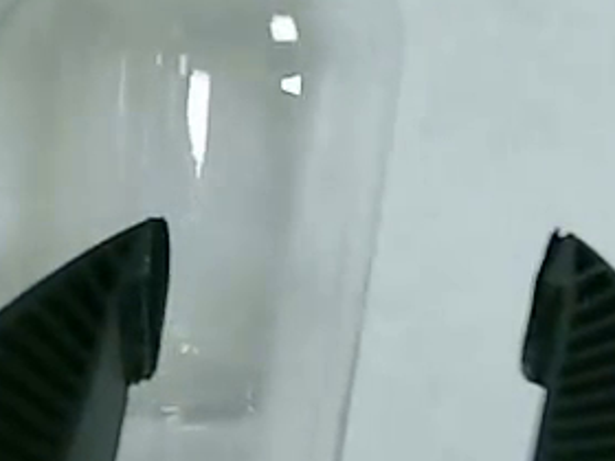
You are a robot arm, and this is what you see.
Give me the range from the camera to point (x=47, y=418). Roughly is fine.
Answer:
10 centimeters.
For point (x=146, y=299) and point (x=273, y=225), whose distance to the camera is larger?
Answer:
Point (x=273, y=225).
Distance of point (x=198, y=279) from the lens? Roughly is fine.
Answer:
17 centimeters.
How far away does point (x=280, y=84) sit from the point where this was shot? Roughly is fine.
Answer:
16 centimeters.
